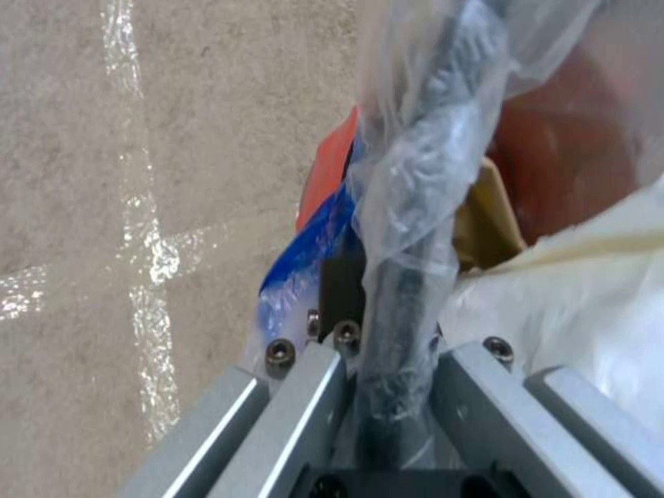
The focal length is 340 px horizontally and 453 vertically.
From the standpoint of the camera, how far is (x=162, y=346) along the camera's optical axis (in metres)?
0.420

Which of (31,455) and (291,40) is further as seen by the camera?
(291,40)

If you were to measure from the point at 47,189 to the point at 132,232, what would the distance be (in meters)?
0.111

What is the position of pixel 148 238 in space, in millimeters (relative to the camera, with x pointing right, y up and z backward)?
(-236, 9, -433)

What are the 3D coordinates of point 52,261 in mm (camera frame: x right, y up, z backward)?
(-344, -13, -412)

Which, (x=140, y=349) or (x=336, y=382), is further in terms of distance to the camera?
(x=140, y=349)

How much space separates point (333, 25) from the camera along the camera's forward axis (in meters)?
0.516

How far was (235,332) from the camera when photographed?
1.434ft

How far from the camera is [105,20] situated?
460 millimetres

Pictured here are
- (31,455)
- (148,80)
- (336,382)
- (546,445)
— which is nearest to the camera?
(546,445)

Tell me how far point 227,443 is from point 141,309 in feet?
1.336

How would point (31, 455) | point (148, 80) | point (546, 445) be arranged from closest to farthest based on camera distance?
point (546, 445), point (31, 455), point (148, 80)

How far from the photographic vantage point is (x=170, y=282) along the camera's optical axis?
1.415 ft

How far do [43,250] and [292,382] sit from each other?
0.477m

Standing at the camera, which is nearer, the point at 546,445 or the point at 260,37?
the point at 546,445

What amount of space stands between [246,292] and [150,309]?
119 millimetres

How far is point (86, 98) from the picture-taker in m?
0.443

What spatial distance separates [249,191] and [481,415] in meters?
0.420

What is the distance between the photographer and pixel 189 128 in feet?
1.509

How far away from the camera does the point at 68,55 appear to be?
17.56 inches

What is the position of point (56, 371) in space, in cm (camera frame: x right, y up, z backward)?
(-32.7, -11.1, -39.8)

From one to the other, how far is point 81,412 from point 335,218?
1.386 feet

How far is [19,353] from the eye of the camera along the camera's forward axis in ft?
1.293
